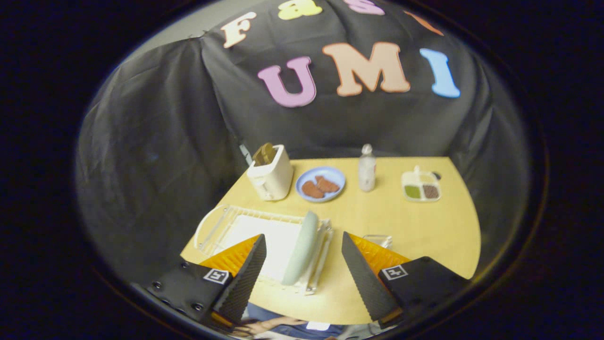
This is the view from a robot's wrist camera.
Tell me the distance between the camera and pixel [222, 165]. Reply in plain English.
From the lens, pixel [222, 165] is about 35.2 inches away.
Could you estimate how far pixel [287, 91] is from the camera? Reply in plain English.
The distance between the lens and pixel [287, 91] is 27.6 inches.
Depth check: is pixel [227, 162] in front of pixel [225, 219] from the camera's point of view?
no
Give the 3D distance separating pixel [222, 165] and pixel [300, 242]. Reply in plain English.
The estimated distance from pixel [300, 242] to pixel [222, 165] is 34.8 inches.
Pixel [422, 129] is how far from the camera? Reply in plain English.
Measured from the camera, pixel [422, 129] is 23.4 inches away.
is pixel [220, 177] more distant from the lens than pixel [300, 242]
yes
distance pixel [287, 91] and pixel [227, 162]
Reply in plain English.
The distance separating pixel [287, 91] and pixel [227, 162] is roughly 24.9 inches.
